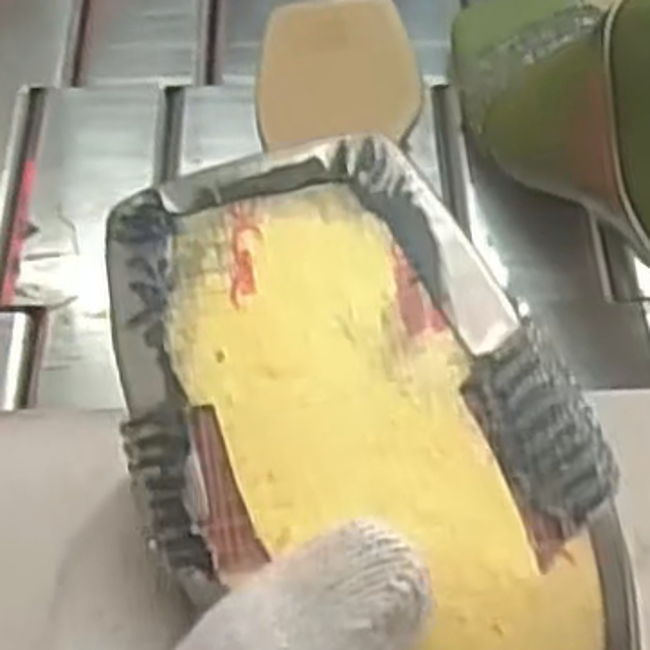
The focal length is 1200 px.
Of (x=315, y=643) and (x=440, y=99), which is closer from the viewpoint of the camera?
(x=315, y=643)

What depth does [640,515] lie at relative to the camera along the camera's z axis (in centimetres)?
38.3

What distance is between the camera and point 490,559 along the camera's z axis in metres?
0.21

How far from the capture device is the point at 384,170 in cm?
23.7

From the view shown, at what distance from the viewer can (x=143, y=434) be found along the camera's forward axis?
227 mm

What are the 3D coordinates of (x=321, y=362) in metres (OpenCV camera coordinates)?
(-0.001, 0.007, 0.226)

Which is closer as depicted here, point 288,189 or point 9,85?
point 288,189

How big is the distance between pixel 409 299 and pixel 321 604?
2.40 inches

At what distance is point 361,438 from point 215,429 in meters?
0.03

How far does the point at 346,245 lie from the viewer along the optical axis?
0.764 ft

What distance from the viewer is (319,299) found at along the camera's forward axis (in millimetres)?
230

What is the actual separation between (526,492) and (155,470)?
0.07 metres

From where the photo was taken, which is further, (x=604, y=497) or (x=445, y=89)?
(x=445, y=89)

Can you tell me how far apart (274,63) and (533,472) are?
0.38 metres

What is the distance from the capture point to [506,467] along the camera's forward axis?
0.22m

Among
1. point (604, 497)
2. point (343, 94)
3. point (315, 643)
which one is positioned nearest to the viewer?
point (315, 643)

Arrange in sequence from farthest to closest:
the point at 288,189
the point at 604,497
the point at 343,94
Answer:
the point at 343,94 → the point at 288,189 → the point at 604,497

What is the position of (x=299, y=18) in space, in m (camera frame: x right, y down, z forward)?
(-0.012, -0.147, 0.569)

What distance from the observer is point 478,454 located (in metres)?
0.22

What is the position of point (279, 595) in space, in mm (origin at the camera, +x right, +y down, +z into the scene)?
(-7, 44, 200)

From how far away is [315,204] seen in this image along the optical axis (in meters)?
0.24

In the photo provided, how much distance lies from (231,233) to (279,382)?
0.03 metres

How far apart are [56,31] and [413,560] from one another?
0.46m
